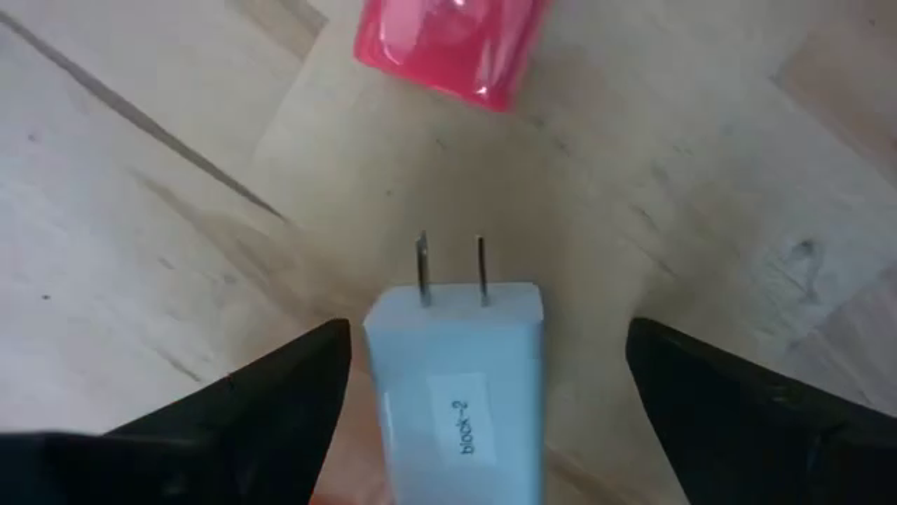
how far is the hand from the white plug block at the finger tips
Measure in meters. Approximately 0.027m.
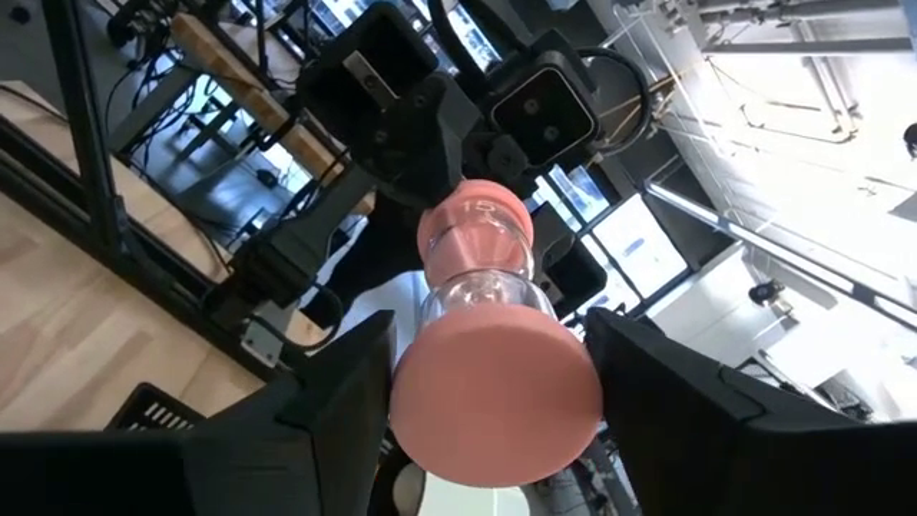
how far is the hand from the cap at (487, 374) at the finger tips
Measure in meters. Approximately 0.020m.
